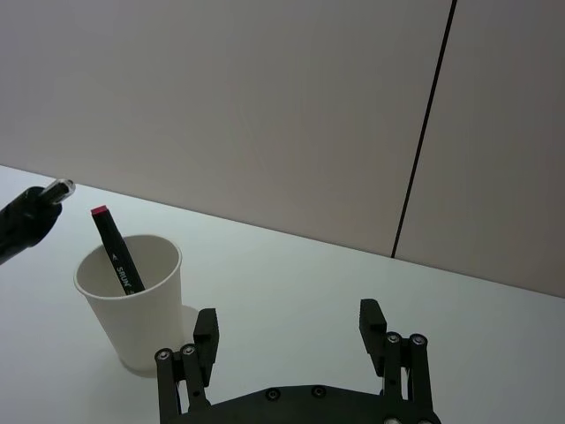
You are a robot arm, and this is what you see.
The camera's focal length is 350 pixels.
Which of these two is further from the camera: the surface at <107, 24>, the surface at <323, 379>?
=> The surface at <107, 24>.
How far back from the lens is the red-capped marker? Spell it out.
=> Thirty-two centimetres.
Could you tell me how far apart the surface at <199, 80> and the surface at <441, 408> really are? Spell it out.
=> Forty-seven centimetres.
